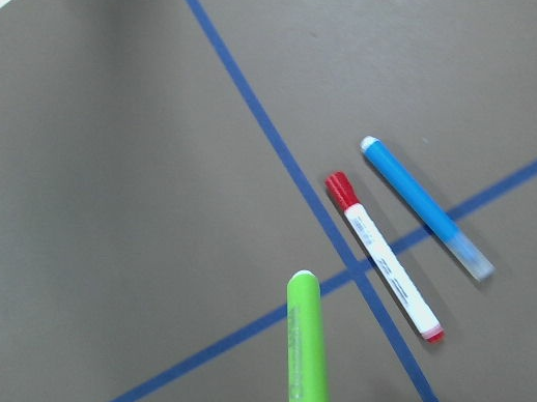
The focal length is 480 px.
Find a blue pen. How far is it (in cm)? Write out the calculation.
Location: (375, 151)
Edges: (364, 138), (487, 275)
Apparent span = sqrt((487 - 364)**2 + (275 - 138)**2) = 184 px
Actual span ~ 13.7 cm
Depth = focal length * actual span / apparent span = 480 * 13.7 / 184 = 35.7 cm
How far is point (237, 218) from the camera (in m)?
0.39
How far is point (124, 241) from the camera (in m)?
0.41
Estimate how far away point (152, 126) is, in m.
0.43
